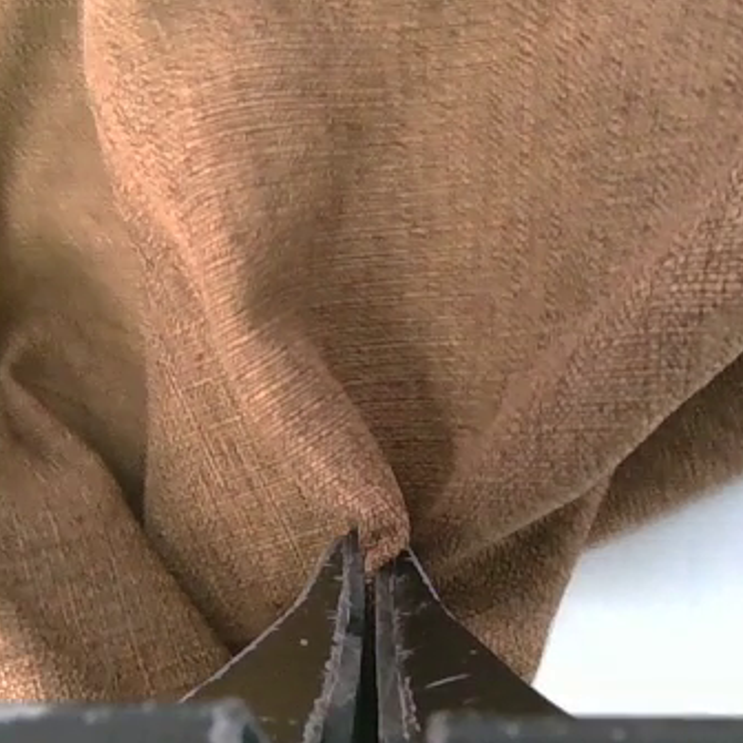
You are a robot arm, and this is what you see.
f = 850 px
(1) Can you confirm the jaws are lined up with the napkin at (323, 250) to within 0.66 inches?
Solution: no
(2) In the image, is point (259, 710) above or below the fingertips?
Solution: below
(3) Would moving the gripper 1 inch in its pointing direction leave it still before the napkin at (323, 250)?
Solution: yes
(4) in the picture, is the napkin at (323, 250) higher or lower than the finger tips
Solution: higher
